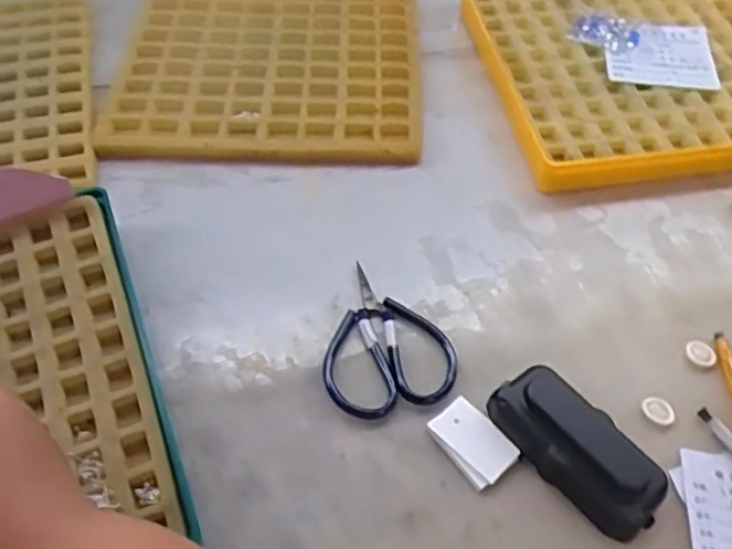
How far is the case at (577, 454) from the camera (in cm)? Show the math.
Endpoints: (506, 381), (652, 525)
Real size: about 12.0 cm
Apparent size = sqrt((652 - 506)^2 + (525 - 381)^2) = 205 px
Focal length: about 710 px
Distance from the camera = focal length * real size / apparent size = 710 * 12.0 / 205 = 41.6 cm
